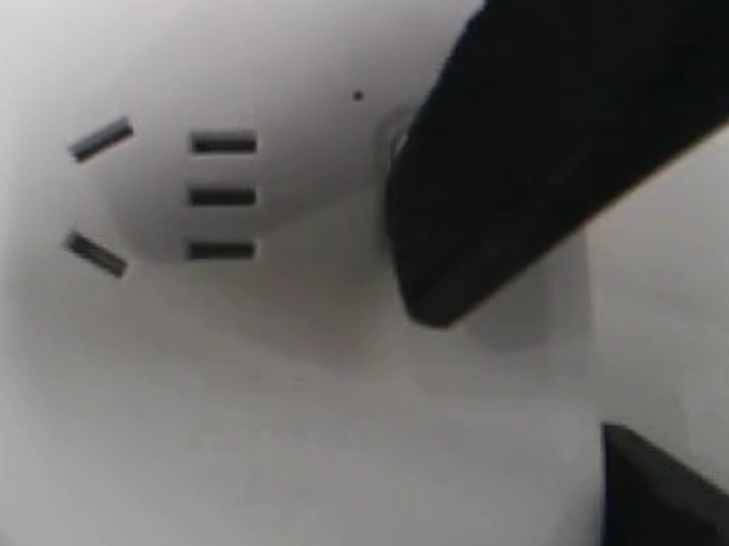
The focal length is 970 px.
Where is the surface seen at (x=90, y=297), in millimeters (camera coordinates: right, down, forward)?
(-31, 3, 107)

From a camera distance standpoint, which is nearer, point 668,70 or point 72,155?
point 668,70

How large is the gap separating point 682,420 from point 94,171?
8.4cm

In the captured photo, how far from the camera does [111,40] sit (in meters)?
0.116

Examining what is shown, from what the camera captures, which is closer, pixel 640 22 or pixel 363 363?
pixel 640 22

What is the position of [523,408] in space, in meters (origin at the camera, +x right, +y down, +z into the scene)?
(0.017, 0.014, 0.106)

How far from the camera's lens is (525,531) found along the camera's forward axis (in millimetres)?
103

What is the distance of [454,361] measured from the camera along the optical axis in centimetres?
10.6

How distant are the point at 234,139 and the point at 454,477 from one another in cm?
4.5

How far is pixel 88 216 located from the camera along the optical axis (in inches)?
4.33

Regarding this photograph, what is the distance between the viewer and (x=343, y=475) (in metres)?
0.103

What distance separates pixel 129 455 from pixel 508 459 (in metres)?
0.040

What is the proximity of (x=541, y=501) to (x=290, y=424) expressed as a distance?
0.027m

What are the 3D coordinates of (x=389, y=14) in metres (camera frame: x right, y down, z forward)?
(0.003, -0.031, 0.117)

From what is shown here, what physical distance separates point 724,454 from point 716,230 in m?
0.031

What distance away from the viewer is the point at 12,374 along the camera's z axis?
10.5 centimetres

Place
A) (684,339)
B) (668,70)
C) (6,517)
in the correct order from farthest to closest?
(684,339)
(6,517)
(668,70)

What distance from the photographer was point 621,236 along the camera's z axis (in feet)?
0.463

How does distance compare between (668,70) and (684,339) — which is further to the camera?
(684,339)

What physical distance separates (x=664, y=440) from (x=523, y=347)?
0.038m

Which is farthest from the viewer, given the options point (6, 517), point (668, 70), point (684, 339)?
point (684, 339)

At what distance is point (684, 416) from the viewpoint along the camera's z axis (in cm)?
13.6

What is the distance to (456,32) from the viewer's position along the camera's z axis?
0.117 metres
